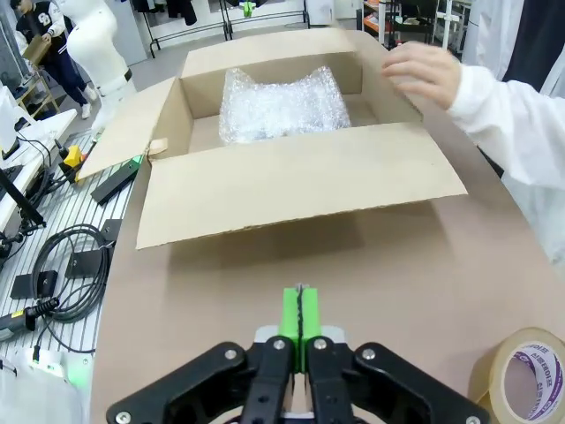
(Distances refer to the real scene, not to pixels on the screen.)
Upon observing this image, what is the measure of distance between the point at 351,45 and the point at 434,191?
0.39m

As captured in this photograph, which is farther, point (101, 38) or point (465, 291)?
point (101, 38)

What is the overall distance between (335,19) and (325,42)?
3.77 m

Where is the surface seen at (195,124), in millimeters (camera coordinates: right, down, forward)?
(-172, -187, 586)

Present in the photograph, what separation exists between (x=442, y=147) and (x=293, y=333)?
0.47 meters

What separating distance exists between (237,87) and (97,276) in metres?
0.45

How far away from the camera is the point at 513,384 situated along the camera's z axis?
0.23m

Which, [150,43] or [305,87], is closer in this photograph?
[305,87]

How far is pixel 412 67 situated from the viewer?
1.001 feet

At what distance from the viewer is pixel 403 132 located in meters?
0.35

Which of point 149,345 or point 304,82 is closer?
point 149,345

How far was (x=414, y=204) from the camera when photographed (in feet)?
1.32

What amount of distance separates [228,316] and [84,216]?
0.57 m

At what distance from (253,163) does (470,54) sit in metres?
3.17

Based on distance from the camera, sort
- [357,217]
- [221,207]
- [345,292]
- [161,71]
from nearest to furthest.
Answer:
[221,207] < [345,292] < [357,217] < [161,71]

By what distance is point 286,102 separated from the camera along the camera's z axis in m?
0.47

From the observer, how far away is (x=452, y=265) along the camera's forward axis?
338 mm

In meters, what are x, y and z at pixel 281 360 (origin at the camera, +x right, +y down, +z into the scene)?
(-0.001, 0.046, 0.095)

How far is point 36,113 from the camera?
96.12 inches

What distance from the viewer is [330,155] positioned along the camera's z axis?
13.05 inches

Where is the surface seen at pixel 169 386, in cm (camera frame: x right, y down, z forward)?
(-3.5, 5.1, 8.3)

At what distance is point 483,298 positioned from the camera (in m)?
0.30

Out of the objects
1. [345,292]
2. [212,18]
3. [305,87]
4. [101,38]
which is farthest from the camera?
[212,18]
